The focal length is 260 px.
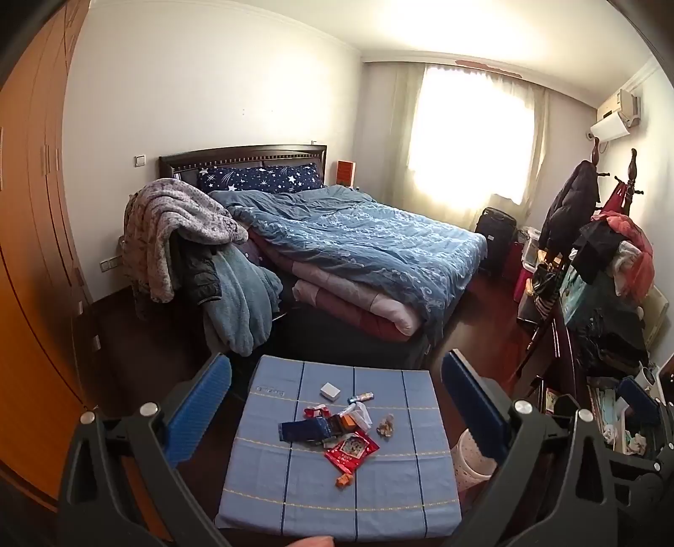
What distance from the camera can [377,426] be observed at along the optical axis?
25.04 inches

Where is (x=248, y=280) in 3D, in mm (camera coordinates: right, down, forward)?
(-335, 6, 928)

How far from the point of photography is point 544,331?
1212 millimetres

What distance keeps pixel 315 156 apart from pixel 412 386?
283.8 cm

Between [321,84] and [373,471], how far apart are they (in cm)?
345.6

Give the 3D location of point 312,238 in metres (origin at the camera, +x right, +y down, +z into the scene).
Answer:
(-0.123, -0.197, 1.246)

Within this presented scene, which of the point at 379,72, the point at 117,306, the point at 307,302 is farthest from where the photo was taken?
the point at 379,72

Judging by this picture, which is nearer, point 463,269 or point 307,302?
point 307,302

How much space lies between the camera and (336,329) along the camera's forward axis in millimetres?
1054

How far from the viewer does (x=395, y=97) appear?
2794 mm

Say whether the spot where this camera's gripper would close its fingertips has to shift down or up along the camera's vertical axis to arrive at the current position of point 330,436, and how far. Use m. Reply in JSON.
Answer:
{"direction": "down", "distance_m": 0.370}

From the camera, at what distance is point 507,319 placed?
1982 millimetres

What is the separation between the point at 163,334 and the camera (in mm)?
1438

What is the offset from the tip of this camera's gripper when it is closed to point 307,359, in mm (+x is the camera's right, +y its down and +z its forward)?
(-147, 346, 1059)

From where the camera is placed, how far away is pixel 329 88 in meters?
2.588

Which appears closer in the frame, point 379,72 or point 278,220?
point 278,220

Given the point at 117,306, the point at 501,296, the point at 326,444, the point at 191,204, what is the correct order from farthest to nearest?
1. the point at 501,296
2. the point at 117,306
3. the point at 191,204
4. the point at 326,444

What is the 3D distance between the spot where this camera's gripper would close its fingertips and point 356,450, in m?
0.581

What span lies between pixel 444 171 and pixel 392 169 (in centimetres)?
72.7

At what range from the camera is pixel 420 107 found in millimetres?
2668

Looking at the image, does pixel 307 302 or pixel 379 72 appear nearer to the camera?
pixel 307 302

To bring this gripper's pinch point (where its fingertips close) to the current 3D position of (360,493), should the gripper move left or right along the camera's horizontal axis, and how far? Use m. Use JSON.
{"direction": "right", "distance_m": 0.054}

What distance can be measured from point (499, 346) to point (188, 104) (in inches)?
123.74

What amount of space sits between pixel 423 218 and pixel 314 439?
83.42 inches

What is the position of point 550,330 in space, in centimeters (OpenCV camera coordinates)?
(124.7, 30.1, 111.6)

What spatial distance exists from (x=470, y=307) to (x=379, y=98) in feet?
9.708

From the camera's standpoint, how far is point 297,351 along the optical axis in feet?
4.032
